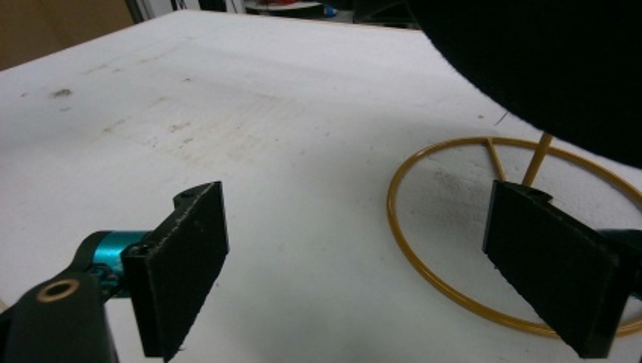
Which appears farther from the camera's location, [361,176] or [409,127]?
[409,127]

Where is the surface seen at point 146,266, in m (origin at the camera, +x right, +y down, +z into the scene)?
(-0.033, 0.016, 0.063)

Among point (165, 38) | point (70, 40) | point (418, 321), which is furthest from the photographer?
point (70, 40)

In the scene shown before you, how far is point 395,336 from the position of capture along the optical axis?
0.493ft

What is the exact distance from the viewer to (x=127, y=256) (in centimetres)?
6.3

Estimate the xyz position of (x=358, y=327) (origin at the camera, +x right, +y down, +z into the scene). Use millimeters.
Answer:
(18, 69, 155)

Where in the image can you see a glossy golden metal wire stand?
[423, 250]

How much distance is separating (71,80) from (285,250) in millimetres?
428

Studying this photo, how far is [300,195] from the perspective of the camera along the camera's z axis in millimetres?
228

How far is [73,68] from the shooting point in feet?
1.539

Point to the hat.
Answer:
(545, 61)

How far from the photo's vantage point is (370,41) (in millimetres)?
448

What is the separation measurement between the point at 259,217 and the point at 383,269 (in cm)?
8.7

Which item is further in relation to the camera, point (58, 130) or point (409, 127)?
point (58, 130)

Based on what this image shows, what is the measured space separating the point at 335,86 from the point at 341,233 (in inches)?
7.93

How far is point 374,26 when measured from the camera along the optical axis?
49.7 centimetres

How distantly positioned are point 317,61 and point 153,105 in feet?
0.650

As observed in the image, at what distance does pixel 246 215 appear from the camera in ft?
0.716

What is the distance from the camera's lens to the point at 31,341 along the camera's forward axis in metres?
0.047
